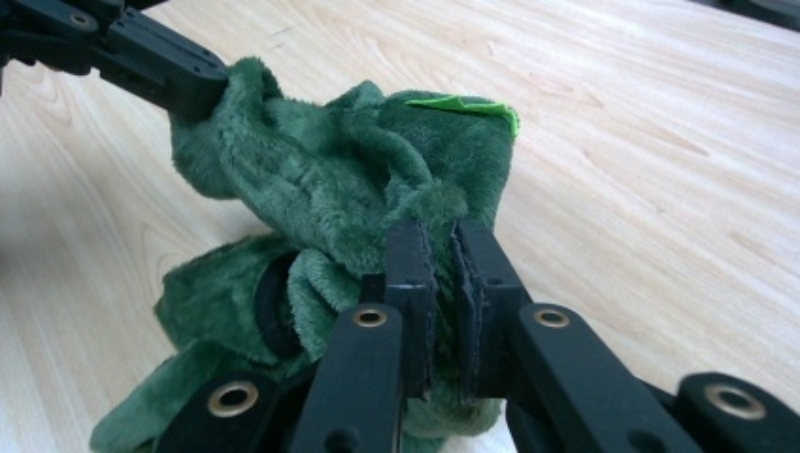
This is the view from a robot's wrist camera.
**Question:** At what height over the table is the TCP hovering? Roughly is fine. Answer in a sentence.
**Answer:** The tips are 4 in up.

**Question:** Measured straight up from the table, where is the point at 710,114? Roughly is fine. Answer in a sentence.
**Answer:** Its height is 0 in.

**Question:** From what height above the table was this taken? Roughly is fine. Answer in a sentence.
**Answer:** It's 7 in up.

